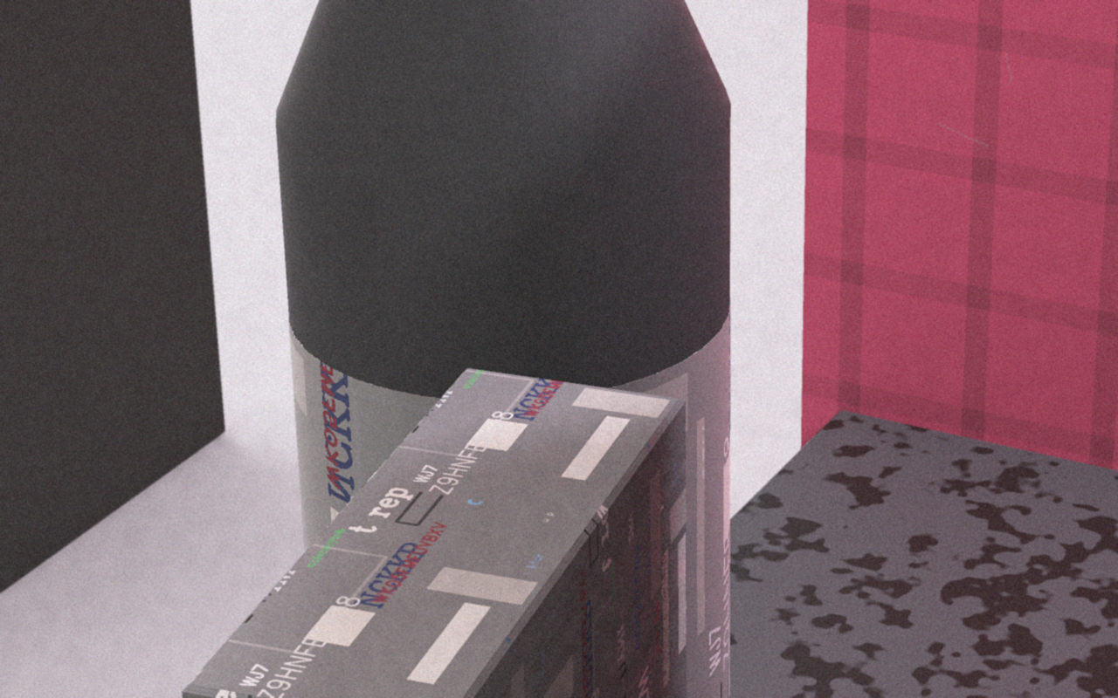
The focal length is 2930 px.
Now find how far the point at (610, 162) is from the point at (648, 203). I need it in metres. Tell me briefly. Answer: About 0.010 meters apart.
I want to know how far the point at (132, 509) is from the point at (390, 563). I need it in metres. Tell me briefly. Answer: ~2.111 meters
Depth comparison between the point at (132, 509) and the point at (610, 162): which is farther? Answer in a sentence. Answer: The point at (132, 509) is more distant.
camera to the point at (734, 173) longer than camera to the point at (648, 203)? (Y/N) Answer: Y
